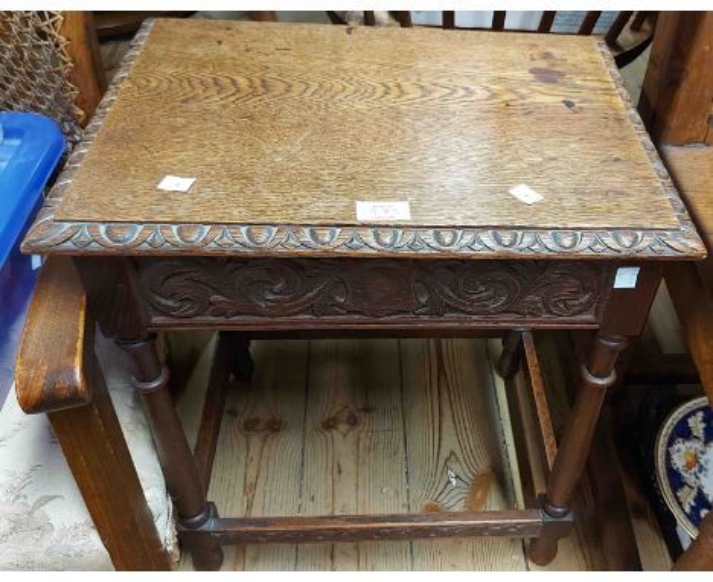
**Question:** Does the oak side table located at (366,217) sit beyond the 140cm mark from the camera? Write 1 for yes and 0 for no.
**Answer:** 0

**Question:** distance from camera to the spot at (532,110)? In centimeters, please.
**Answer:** Close to 98.1cm.

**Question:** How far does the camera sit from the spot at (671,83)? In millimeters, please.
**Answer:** The depth is 1055mm.

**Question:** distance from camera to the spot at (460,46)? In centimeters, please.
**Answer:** 107.4cm from the camera.

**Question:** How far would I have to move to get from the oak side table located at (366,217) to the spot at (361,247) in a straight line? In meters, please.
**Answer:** The distance is about 0.029m.

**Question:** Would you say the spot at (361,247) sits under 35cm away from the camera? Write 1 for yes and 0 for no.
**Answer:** 0

